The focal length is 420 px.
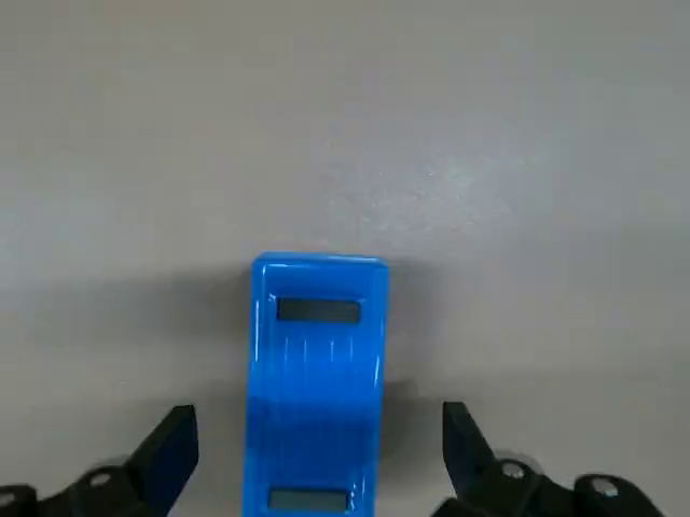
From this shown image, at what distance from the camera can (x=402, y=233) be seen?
0.183 metres

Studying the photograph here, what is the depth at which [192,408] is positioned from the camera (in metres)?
0.139

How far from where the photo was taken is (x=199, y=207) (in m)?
0.185

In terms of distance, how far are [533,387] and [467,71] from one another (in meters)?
0.142

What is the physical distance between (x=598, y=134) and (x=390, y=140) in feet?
0.296

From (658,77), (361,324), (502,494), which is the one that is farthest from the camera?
(658,77)

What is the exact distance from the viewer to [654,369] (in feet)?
0.600

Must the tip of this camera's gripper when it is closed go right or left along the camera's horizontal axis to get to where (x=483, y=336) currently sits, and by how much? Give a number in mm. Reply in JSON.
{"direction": "right", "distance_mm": 69}

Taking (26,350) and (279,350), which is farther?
(26,350)

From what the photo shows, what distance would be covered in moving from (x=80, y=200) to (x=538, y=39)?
0.214 metres

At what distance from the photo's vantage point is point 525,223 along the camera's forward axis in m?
0.182

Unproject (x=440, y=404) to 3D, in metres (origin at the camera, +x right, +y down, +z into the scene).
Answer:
(0.042, 0.064, 0.185)

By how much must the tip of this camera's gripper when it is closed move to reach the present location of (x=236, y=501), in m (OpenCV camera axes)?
(-0.042, 0.056, 0.034)

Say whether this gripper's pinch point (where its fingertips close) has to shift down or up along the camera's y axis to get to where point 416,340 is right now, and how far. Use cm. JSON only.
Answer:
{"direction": "up", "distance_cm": 1.9}

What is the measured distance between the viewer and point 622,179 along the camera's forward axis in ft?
0.591

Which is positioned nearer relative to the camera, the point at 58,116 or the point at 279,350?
the point at 279,350

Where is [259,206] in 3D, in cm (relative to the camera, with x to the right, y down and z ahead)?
(-3.8, -2.4, 18.4)

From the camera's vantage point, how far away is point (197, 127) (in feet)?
0.602

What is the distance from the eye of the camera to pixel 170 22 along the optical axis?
0.182 metres

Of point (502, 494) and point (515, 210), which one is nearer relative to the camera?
point (502, 494)

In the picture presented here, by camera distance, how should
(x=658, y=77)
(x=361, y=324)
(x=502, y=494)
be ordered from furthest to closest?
1. (x=658, y=77)
2. (x=361, y=324)
3. (x=502, y=494)

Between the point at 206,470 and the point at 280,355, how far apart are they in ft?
0.273

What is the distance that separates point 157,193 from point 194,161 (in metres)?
0.022

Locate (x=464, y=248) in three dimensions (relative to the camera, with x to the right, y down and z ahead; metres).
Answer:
(0.052, -0.005, 0.183)

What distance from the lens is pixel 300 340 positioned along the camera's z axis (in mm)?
150

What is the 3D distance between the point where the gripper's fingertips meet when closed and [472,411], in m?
0.072
